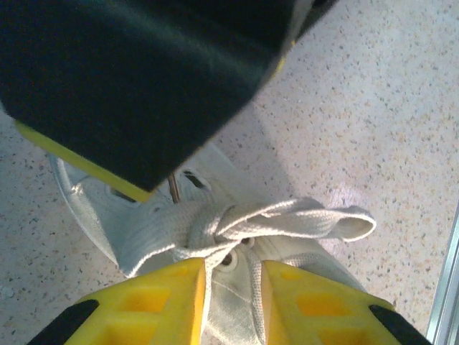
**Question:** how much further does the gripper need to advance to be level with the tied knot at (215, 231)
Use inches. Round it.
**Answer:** 1

